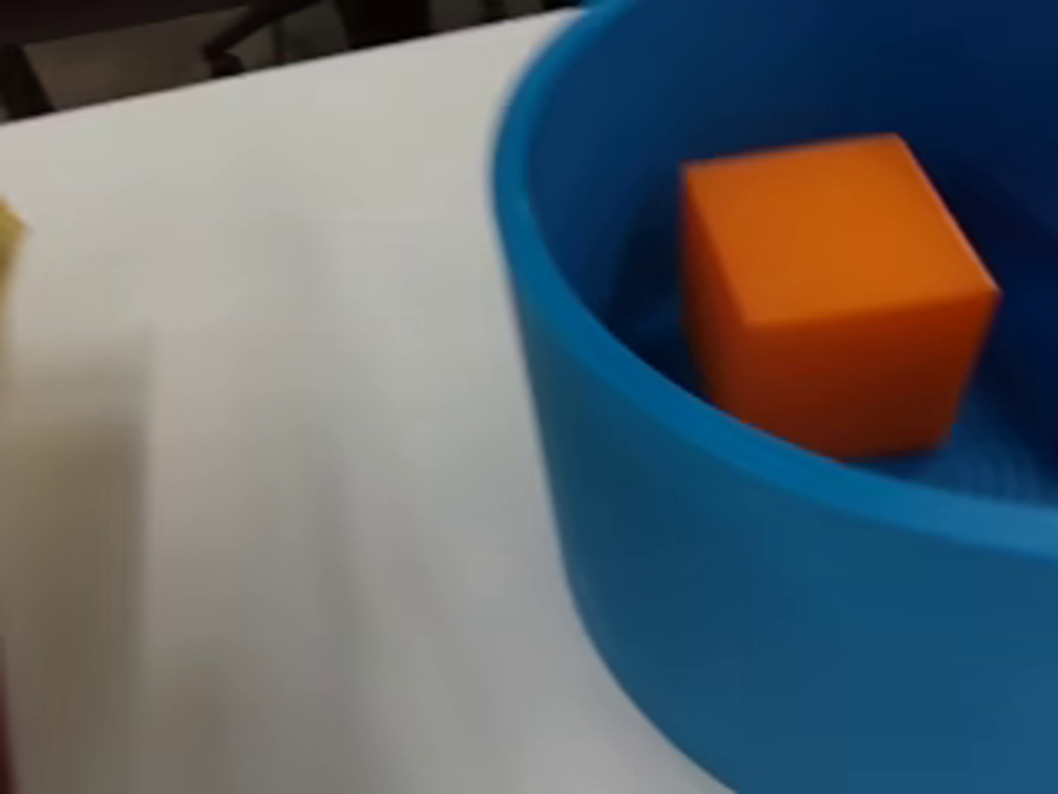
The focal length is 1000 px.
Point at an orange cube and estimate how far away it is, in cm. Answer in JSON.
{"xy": [838, 282], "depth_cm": 21.0}
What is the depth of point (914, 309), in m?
0.207
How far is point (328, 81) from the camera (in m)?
0.394
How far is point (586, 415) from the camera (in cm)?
15.6
